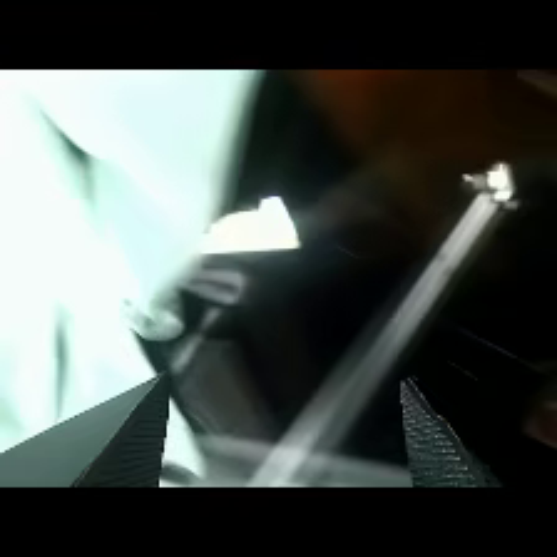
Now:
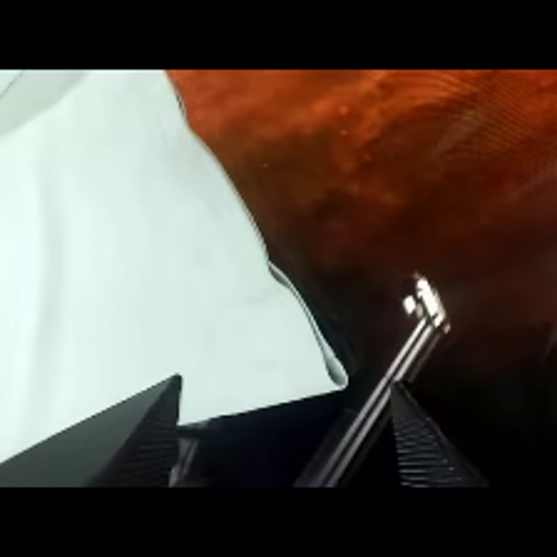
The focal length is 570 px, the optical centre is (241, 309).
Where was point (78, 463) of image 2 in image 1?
on the gripper
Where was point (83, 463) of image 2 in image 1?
on the gripper
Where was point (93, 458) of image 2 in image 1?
on the gripper
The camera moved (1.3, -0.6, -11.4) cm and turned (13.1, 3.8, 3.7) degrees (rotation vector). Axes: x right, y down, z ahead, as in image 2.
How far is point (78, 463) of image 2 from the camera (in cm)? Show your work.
Match in image 1: it moves with the camera, so can't triangulate
Estimated depth: about 10.8 cm
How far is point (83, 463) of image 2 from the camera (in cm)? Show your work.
Match in image 1: it moves with the camera, so can't triangulate
Estimated depth: about 10.9 cm
